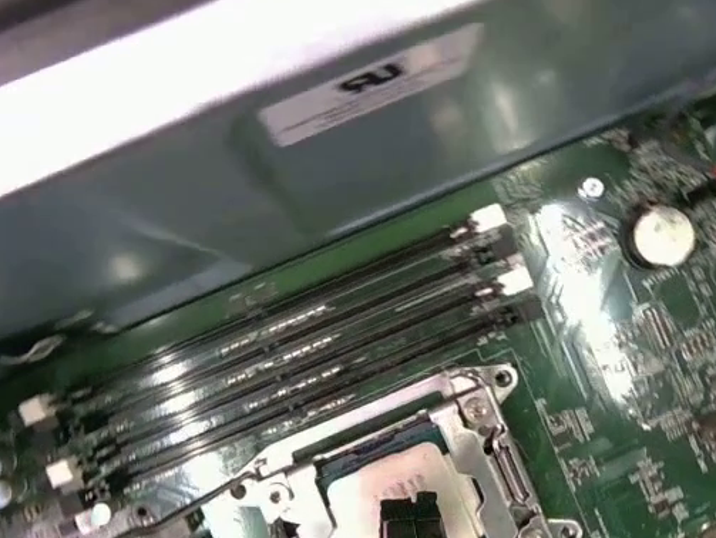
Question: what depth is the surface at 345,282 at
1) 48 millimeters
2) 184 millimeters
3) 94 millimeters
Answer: 2) 184 millimeters

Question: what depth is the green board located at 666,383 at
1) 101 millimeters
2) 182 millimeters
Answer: 2) 182 millimeters

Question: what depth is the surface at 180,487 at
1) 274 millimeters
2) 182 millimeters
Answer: 2) 182 millimeters

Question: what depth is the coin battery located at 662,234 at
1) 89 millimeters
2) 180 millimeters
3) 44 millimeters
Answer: 2) 180 millimeters

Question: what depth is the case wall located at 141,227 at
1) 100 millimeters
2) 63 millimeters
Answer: 1) 100 millimeters

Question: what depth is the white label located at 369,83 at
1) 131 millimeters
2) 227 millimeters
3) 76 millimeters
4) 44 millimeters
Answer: 3) 76 millimeters

